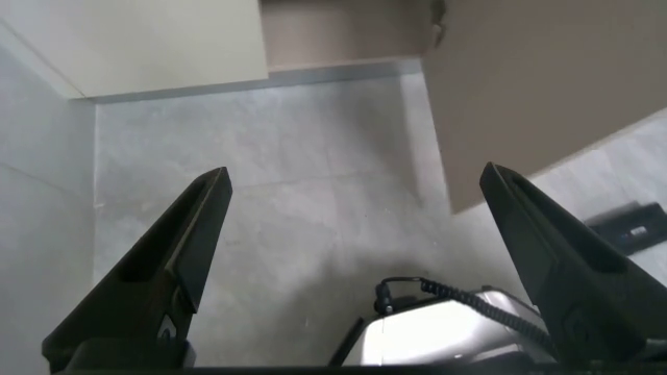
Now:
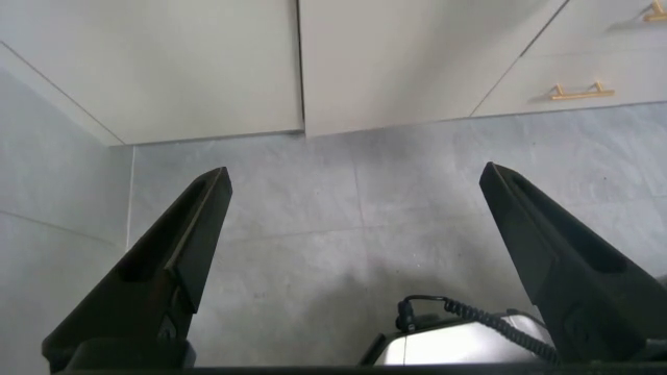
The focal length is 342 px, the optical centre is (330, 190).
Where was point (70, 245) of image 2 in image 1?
[32, 191]
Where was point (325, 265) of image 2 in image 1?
[296, 213]
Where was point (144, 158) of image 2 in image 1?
[108, 115]
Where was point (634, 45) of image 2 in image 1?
out of view
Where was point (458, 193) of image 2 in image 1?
[423, 141]
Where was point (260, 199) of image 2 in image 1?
[229, 152]
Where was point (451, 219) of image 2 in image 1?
[418, 166]
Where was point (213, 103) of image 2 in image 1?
[173, 46]
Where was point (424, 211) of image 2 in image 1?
[392, 160]
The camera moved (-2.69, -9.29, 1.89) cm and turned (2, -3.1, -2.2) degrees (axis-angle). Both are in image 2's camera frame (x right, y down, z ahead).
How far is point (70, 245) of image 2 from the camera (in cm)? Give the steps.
Same point in image 1: (32, 191)
Lens distortion: small
With the camera's turn undone = (32, 191) rotated by (-2, 3.1, 2.2) degrees = (63, 192)
Parallax in y = 192 - 245 = -53 px
Pixels from centre = 192 - 190 = 2 px
Depth = (focal length × move down - pixels from centre × move ahead) / parallax = (342 × (-9.29) - 2 × 1.89) / (-53) = (-3177.18 - 3.78) / (-53) = -3180.96 / (-53) = 60.0 cm
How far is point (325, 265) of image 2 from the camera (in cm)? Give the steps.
Same point in image 1: (296, 213)
Lens distortion: small
With the camera's turn undone = (296, 213) rotated by (-2, 3.1, 2.2) degrees = (313, 224)
Parallax in y = 224 - 265 = -41 px
Pixels from centre = 224 - 190 = 34 px
Depth = (focal length × move down - pixels from centre × move ahead) / parallax = (342 × (-9.29) - 34 × 1.89) / (-41) = (-3177.18 - 64.26) / (-41) = -3241.44 / (-41) = 79.1 cm
